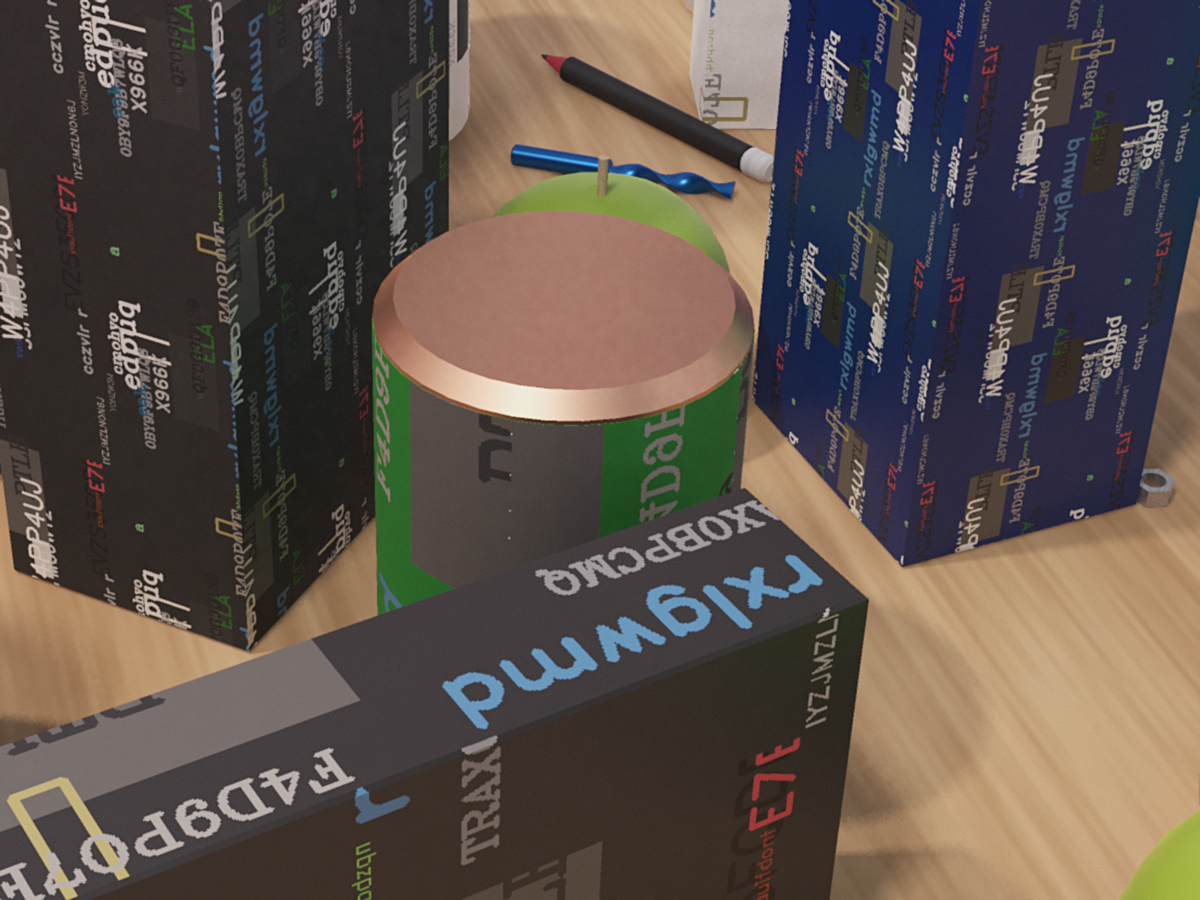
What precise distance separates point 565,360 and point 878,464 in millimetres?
152

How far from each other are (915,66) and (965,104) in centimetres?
2.0

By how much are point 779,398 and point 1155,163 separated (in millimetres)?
122

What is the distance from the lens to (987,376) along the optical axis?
0.552m

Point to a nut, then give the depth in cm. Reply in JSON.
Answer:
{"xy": [1155, 488], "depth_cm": 59.9}

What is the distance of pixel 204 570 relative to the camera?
533mm

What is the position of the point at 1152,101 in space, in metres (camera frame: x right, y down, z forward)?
(0.121, -0.077, 0.527)

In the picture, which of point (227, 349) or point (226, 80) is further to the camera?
point (227, 349)

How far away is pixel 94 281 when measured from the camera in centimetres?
50.1

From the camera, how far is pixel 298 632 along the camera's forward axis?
1.798 ft

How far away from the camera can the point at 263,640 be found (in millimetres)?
545

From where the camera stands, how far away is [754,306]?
0.672 m

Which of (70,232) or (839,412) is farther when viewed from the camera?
(839,412)

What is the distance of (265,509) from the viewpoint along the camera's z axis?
529 millimetres

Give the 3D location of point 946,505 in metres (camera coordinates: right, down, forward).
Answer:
(0.082, 0.013, 0.570)

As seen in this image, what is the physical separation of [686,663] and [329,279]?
0.546 feet

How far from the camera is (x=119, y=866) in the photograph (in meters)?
0.353

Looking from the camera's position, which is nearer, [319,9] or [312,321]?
[319,9]
